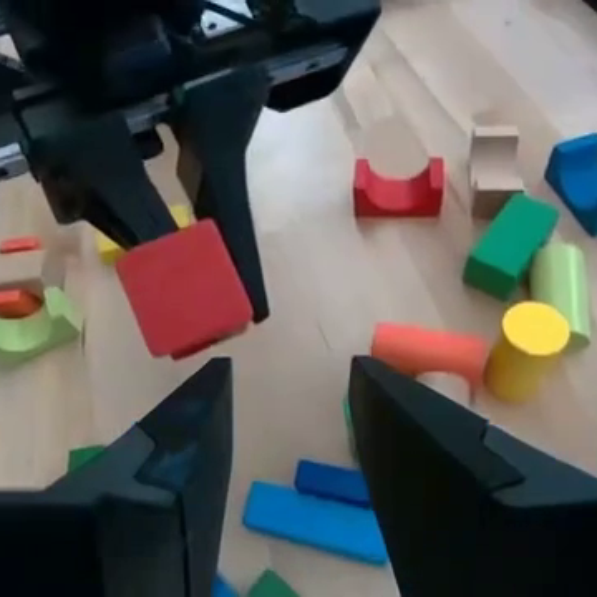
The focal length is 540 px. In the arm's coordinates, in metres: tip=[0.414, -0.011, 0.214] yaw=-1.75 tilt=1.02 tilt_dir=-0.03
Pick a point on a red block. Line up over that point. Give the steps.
Red block: at (188, 291)
Going straight down, the gripper lands at: (352, 577)
Offset right in the picture ≈ -0.026 m
Offset up in the picture ≈ 0.039 m
Picture right, in the arm's axes = (cos(yaw), sin(yaw)) = (cos(-1.75), sin(-1.75)) = (-0.178, -0.984)
Picture up, in the arm's axes = (-sin(yaw), cos(yaw)) = (0.984, -0.178)
Move = offset right × picture right + offset up × picture up = -0.026 × (-0.178, -0.984) + 0.039 × (0.984, -0.178) = (0.043, 0.019) m
Target = tip + move = (0.414, -0.011) + (0.043, 0.019) = (0.457, 0.008) m
Length of the move = √(0.043² + 0.019²) = 0.047 m
Lined up before moving (within 0.02 m)? 0.047 ≥ 0.02, so no
